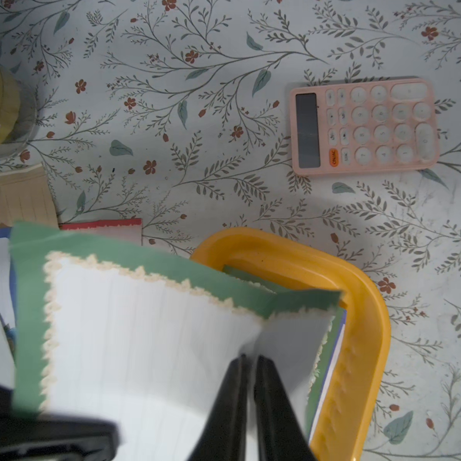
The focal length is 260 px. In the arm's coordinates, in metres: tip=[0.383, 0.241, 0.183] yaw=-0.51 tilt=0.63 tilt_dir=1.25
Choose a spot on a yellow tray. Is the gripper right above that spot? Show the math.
Yellow tray: pixel (348, 420)
Spot straight below the gripper: (256, 374)
Gap right in the picture ≈ 0.056 m
Gap up in the picture ≈ -0.069 m
Picture right, in the arm's axes = (cos(yaw), sin(yaw)) = (cos(-0.51), sin(-0.51)) = (0.873, -0.488)
Picture up, in the arm's axes = (-sin(yaw), cos(yaw)) = (0.488, 0.873)
Move = gap right × picture right + gap up × picture up = 0.056 × (0.873, -0.488) + (-0.069) × (0.488, 0.873) = (0.015, -0.088) m
New position = tip + move = (0.383, 0.241) + (0.015, -0.088) = (0.398, 0.153) m
Distance to move = √(0.015² + (-0.088)²) = 0.089 m
Lined up (within 0.02 m)? 0.089 ≥ 0.02, so no
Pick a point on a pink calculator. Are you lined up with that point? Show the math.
Pink calculator: pixel (361, 127)
Spot straight below the gripper: (256, 374)
Gap right in the picture ≈ 0.084 m
Gap up in the picture ≈ 0.168 m
Picture right, in the arm's axes = (cos(yaw), sin(yaw)) = (cos(-0.51), sin(-0.51)) = (0.873, -0.488)
Picture up, in the arm's axes = (-sin(yaw), cos(yaw)) = (0.488, 0.873)
Move = gap right × picture right + gap up × picture up = 0.084 × (0.873, -0.488) + 0.168 × (0.488, 0.873) = (0.155, 0.106) m
New position = tip + move = (0.383, 0.241) + (0.155, 0.106) = (0.538, 0.347) m
Distance to move = √(0.155² + 0.106²) = 0.188 m
Lined up (within 0.02 m)? 0.188 ≥ 0.02, so no
